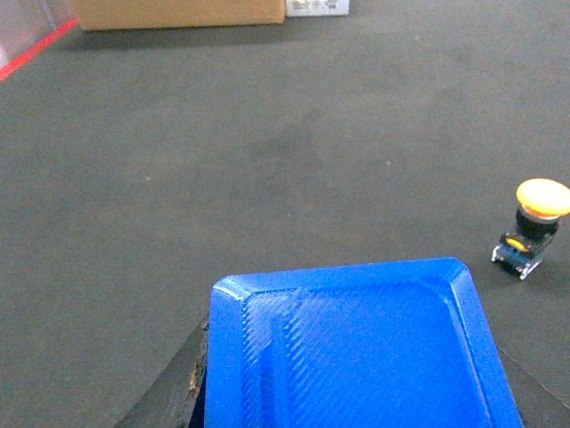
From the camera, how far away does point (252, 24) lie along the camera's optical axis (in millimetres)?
925

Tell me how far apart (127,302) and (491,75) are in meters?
0.63

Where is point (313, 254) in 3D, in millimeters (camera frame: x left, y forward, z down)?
(-27, 392, 38)

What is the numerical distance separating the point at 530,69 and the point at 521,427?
0.76 m

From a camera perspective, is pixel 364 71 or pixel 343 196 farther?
pixel 364 71

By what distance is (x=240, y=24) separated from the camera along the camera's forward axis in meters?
0.93

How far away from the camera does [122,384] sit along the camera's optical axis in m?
0.31

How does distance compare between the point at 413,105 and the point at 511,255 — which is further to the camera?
the point at 413,105

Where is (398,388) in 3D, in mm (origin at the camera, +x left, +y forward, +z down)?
(-17, 63, 27)

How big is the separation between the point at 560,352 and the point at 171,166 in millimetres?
448

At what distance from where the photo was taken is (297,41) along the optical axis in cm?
83.7

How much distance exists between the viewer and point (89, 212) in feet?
1.55

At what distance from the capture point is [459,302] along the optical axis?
0.227 feet

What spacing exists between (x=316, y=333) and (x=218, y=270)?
0.33m

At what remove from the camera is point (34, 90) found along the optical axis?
0.75 metres

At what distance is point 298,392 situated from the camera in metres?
0.06

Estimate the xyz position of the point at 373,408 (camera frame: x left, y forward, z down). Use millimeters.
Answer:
(-13, 61, 29)

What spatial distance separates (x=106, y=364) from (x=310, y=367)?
1.017 ft

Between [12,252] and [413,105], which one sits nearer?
[12,252]

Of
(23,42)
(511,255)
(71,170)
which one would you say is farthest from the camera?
(23,42)

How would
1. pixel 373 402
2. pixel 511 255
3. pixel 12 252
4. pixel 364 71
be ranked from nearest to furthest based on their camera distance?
pixel 373 402
pixel 511 255
pixel 12 252
pixel 364 71

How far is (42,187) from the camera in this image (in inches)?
20.46

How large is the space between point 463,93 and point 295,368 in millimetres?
654
